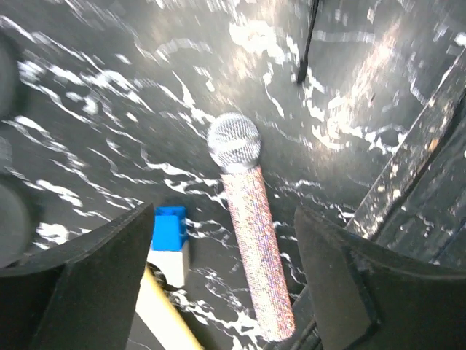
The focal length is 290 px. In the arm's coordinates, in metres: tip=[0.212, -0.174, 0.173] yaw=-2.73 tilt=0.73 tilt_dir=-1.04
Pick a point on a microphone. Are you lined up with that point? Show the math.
Microphone: at (234, 138)
Where the gripper would land, going straight down: (238, 179)
Gap right in the image ~ -0.003 m
Gap up in the image ~ 0.037 m
Image right, in the arm's axes = (cos(yaw), sin(yaw)) = (cos(-2.73), sin(-2.73)) = (-0.916, -0.400)
Image up, in the arm's axes = (-sin(yaw), cos(yaw)) = (0.400, -0.916)
Move = gap right * image right + gap up * image up = -0.003 * (-0.916, -0.400) + 0.037 * (0.400, -0.916) = (0.018, -0.033) m
Target = tip + move = (0.212, -0.174) + (0.018, -0.033) = (0.230, -0.207) m
Distance to move = sqrt(0.018**2 + (-0.033)**2) = 0.038 m
Lined up (within 0.02 m)? 0.038 >= 0.02, so no
